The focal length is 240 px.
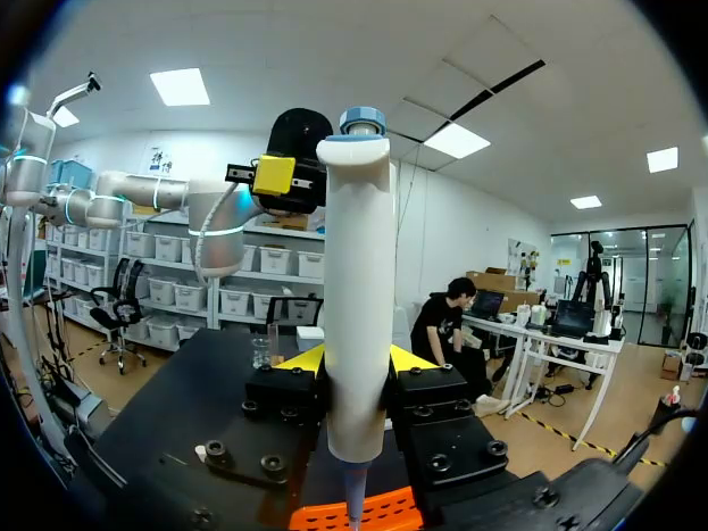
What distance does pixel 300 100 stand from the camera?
1895 millimetres

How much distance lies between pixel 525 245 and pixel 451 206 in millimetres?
2140

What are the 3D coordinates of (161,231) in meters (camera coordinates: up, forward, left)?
(0.371, 2.062, 2.189)

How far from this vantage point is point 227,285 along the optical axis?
88.21 inches

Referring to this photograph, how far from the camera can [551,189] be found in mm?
2781

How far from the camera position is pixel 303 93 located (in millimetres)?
1788

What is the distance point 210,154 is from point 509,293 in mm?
4249

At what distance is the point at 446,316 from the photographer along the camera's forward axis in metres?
1.781

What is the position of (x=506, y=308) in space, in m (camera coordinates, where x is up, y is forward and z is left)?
(-0.587, 2.691, -2.019)

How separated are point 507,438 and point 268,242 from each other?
2.833 metres

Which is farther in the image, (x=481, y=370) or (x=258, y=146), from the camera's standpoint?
(x=258, y=146)

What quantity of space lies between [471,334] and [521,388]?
1.426 metres

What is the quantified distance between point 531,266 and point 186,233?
5.856m

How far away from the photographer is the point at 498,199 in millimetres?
3704

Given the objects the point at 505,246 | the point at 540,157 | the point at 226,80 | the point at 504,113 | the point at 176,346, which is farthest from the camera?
the point at 505,246

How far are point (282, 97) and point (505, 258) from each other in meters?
4.223

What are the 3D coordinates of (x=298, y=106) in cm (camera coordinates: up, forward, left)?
(160.2, 199.1, 57.1)

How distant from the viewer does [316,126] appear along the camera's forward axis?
21.7 cm

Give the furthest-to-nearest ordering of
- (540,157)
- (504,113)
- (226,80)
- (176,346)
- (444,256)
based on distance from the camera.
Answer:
1. (444,256)
2. (540,157)
3. (176,346)
4. (504,113)
5. (226,80)

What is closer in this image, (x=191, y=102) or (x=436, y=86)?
(x=436, y=86)

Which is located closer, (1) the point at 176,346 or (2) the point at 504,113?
(2) the point at 504,113

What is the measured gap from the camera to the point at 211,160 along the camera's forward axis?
2.306m

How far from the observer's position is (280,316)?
1851mm
